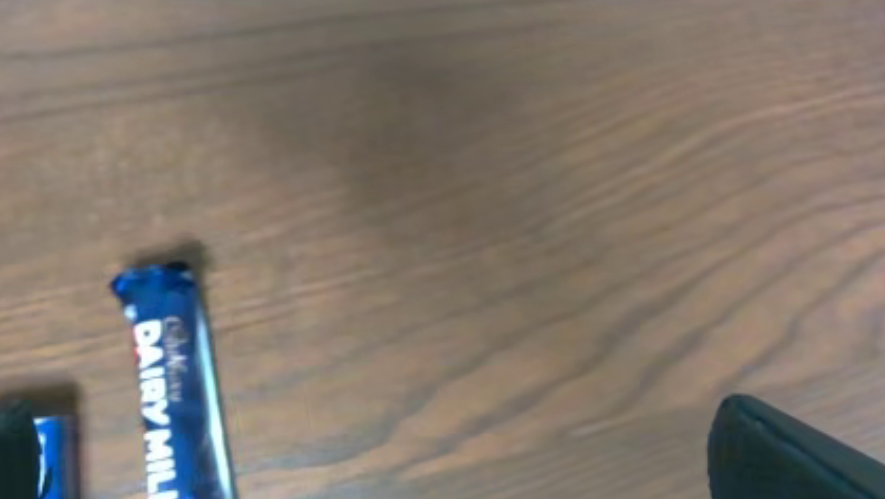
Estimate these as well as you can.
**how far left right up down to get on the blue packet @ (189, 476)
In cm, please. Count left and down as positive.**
[6.7, 13.2]

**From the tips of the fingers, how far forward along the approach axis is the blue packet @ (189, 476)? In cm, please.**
12.1

